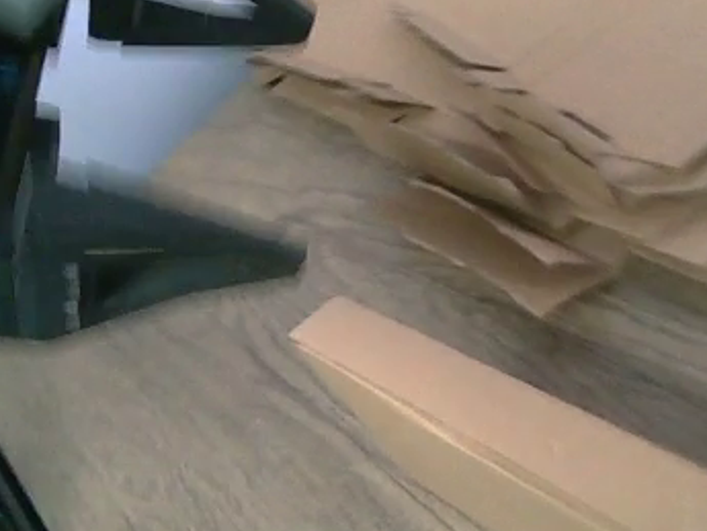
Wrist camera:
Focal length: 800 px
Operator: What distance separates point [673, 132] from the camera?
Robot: 483 mm.
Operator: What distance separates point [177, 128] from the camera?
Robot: 857 mm.
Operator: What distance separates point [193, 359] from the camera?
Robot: 583 mm.
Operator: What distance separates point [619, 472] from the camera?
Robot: 247 mm.
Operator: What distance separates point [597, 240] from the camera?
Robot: 474 mm.
